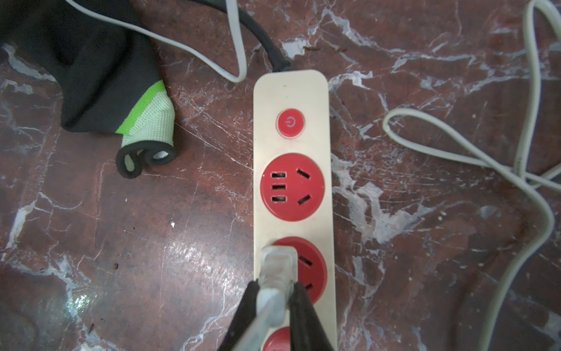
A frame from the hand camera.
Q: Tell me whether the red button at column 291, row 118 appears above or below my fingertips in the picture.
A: Above
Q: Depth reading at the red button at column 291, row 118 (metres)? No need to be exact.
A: 0.12 m
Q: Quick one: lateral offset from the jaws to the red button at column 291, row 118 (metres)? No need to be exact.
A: Right by 0.01 m
